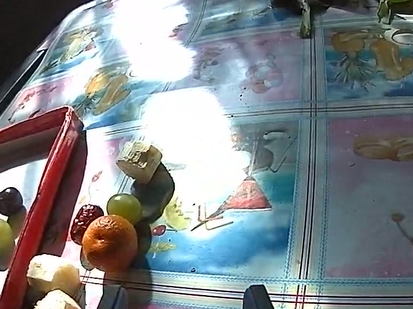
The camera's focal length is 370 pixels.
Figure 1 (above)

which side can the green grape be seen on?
left
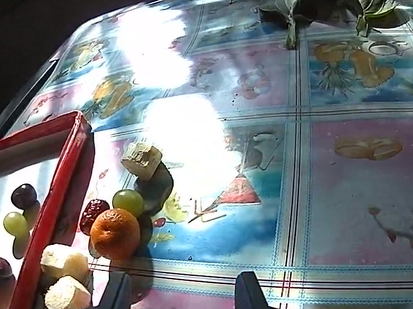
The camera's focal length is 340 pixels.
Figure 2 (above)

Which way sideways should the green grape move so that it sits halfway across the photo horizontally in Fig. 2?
right
